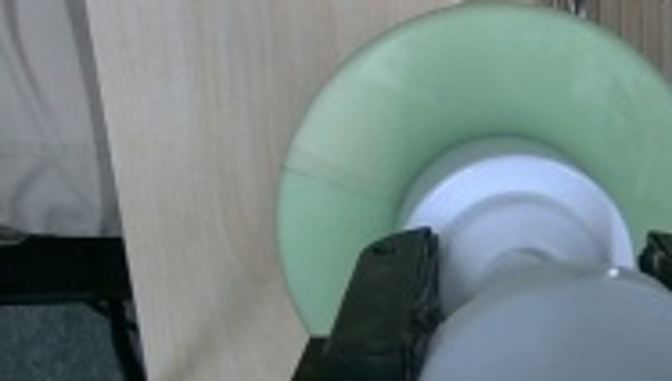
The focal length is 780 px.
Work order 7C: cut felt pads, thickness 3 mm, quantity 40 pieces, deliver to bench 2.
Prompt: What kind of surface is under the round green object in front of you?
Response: The round green object is over a pale surface with a wood grain.

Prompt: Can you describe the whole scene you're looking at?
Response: I see a large round green object over a pale wood-grain surface, with a white ring-shaped part in its middle and a smooth grey rounded object in front. Black gripper jaws reach in on either side of the grey object. At the left there is some light grey-beige material, with something black below it.

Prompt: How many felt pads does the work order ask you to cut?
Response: The work order asks for 40 pieces.

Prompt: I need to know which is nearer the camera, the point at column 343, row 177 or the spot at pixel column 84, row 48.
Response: The point at column 343, row 177

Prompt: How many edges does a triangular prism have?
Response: Nine edges

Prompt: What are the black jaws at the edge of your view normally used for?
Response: They are normally used for gripping and holding objects.

